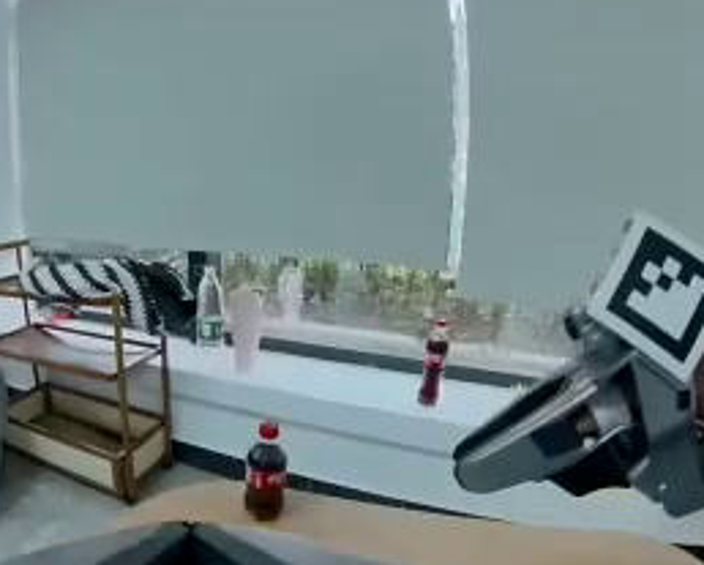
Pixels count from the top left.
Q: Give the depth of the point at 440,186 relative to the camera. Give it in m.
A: 1.22 metres
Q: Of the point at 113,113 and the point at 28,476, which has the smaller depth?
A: the point at 28,476
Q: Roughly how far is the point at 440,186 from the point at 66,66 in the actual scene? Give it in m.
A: 1.47 metres
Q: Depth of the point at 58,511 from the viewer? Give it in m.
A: 0.91 metres
